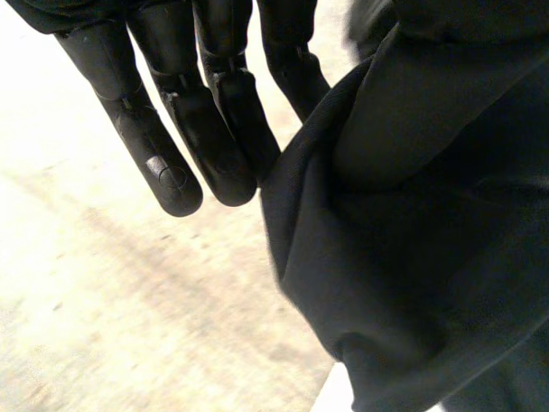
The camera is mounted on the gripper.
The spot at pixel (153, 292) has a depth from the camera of 26 inches.
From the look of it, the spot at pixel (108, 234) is 27 inches from the camera.
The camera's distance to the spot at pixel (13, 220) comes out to 25 inches.
